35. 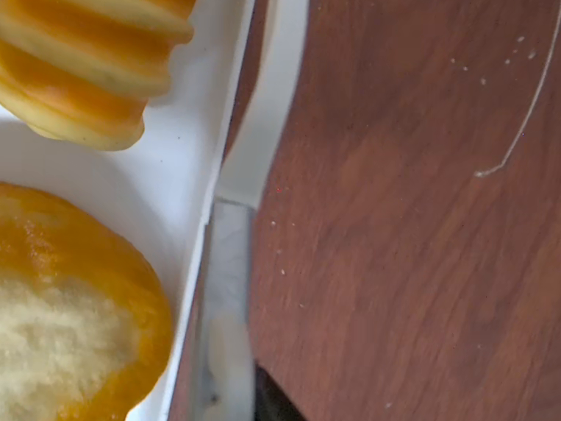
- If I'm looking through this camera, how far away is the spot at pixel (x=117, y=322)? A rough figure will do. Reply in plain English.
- I'd say 143 mm.
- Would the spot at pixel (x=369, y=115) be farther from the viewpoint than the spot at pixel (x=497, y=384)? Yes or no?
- No
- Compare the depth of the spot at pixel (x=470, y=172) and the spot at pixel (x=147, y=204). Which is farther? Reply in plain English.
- I think the spot at pixel (x=470, y=172).
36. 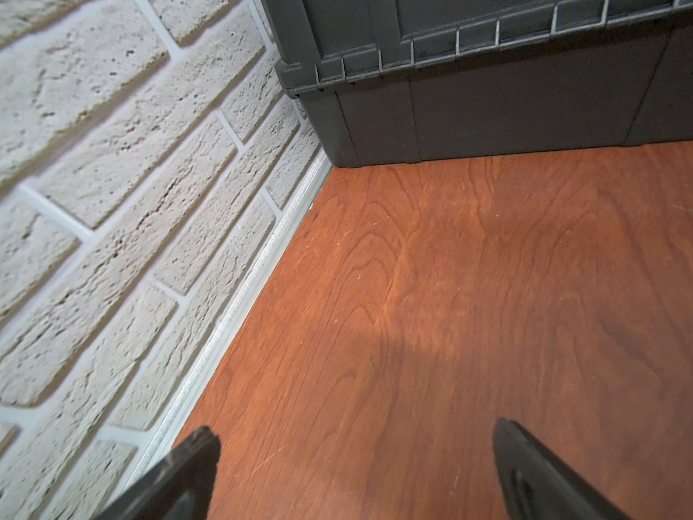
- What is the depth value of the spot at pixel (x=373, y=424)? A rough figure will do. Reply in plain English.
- Its depth is about 193 mm.
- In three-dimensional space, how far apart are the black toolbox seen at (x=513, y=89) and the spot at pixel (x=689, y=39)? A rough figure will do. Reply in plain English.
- About 97 mm.
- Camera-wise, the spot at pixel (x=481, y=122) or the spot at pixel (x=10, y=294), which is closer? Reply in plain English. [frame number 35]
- The spot at pixel (x=10, y=294) is the nearer one.
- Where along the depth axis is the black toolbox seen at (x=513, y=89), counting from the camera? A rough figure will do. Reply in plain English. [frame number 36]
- Close to 227 mm.
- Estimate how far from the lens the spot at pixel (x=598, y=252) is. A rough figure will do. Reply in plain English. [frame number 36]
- Approximately 200 mm.
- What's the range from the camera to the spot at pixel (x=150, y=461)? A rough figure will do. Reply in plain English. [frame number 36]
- It's about 286 mm away.
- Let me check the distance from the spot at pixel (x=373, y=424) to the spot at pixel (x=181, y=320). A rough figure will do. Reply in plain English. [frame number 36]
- My estimate is 219 mm.
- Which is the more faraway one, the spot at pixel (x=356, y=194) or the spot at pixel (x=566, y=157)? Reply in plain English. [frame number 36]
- The spot at pixel (x=356, y=194) sits farther back.
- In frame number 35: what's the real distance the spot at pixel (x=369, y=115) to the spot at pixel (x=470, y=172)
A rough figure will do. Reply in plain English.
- I get 38 mm.
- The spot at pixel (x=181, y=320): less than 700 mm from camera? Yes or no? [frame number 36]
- Yes
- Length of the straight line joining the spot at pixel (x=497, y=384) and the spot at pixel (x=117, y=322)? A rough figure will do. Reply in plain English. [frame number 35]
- Estimated: 142 mm.
